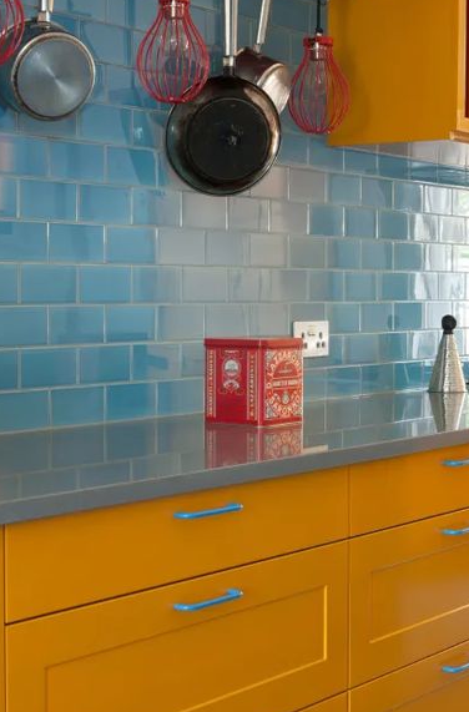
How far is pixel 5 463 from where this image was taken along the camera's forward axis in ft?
6.85

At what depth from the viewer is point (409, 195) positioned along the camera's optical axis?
3.61m

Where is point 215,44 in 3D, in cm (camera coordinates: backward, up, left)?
(-296, 70, 4)

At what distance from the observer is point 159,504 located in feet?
6.43

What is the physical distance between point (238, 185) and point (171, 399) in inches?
19.6

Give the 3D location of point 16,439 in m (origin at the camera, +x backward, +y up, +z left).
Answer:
(-2.41, -0.15, 0.39)

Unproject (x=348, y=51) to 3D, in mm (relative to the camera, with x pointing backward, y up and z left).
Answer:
(-3263, 756, -283)

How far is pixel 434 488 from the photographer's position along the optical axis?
2.61 m

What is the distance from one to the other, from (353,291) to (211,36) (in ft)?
2.66

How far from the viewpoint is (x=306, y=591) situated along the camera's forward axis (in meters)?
2.28

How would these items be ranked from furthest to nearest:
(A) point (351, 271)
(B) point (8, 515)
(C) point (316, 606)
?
(A) point (351, 271) → (C) point (316, 606) → (B) point (8, 515)

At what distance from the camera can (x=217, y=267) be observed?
2.98 metres

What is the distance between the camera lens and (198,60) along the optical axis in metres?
2.81

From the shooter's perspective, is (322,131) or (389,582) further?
(322,131)

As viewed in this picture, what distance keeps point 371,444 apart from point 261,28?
1.05 m

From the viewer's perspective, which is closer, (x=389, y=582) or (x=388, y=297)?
(x=389, y=582)

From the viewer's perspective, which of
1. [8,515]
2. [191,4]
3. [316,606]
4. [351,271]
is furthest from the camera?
[351,271]

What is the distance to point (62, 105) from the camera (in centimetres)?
251

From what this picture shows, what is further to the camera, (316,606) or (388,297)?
(388,297)

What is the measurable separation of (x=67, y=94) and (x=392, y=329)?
4.45ft

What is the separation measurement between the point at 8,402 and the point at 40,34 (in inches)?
27.1

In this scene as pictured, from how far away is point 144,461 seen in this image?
212cm

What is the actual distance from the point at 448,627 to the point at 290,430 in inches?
20.3
